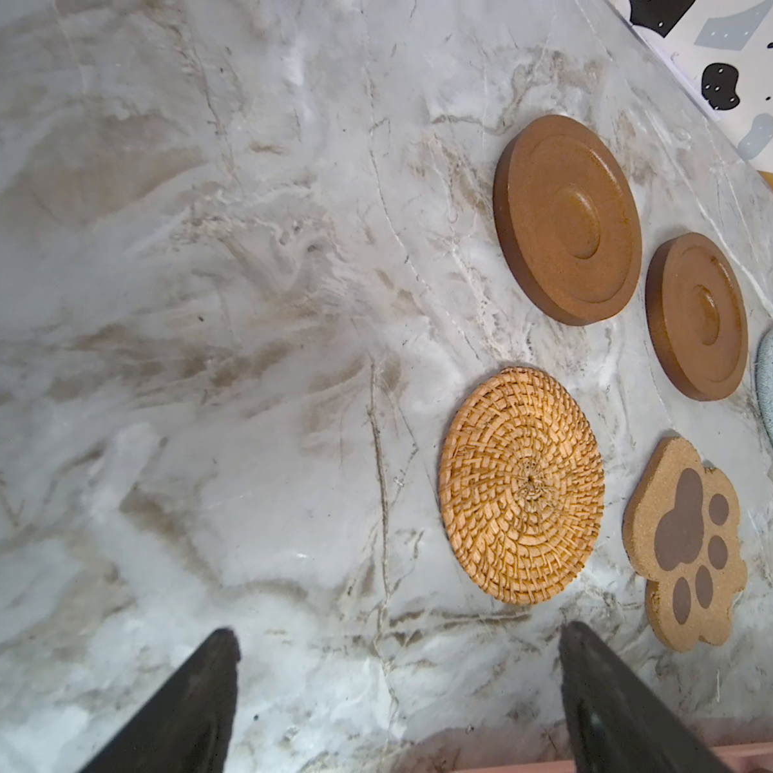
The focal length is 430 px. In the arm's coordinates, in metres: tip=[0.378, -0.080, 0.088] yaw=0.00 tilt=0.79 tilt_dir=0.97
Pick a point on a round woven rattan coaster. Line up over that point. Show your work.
Round woven rattan coaster: at (522, 481)
Where the gripper would land: (296, 578)
Offset right in the image: about 0.108 m
Offset up in the image: about 0.032 m
Image right, in the arm's axes = (cos(yaw), sin(yaw)) = (cos(0.00), sin(0.00)) = (1.000, 0.000)
Image up, in the arm's axes = (-sin(yaw), cos(yaw)) = (0.000, 1.000)
Move = offset right * image right + offset up * image up = 0.108 * (1.000, 0.000) + 0.032 * (0.000, 1.000) = (0.108, 0.032) m
New position = tip + move = (0.378, -0.080) + (0.108, 0.032) = (0.486, -0.048) m
Distance to move = sqrt(0.108^2 + 0.032^2) = 0.113 m
Lined up already (within 0.02 m)? 0.113 >= 0.02, so no
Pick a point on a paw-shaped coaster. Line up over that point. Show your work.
Paw-shaped coaster: at (681, 519)
Where the gripper would land: (296, 578)
Offset right in the image: about 0.240 m
Offset up in the image: about 0.008 m
Image right, in the arm's axes = (cos(yaw), sin(yaw)) = (cos(0.00), sin(0.00)) = (1.000, 0.000)
Image up, in the arm's axes = (-sin(yaw), cos(yaw)) = (0.000, 1.000)
Move = offset right * image right + offset up * image up = 0.240 * (1.000, 0.000) + 0.008 * (0.000, 1.000) = (0.240, 0.008) m
New position = tip + move = (0.378, -0.080) + (0.240, 0.008) = (0.618, -0.072) m
Distance to move = sqrt(0.240^2 + 0.008^2) = 0.240 m
Lined up already (within 0.02 m)? 0.240 >= 0.02, so no
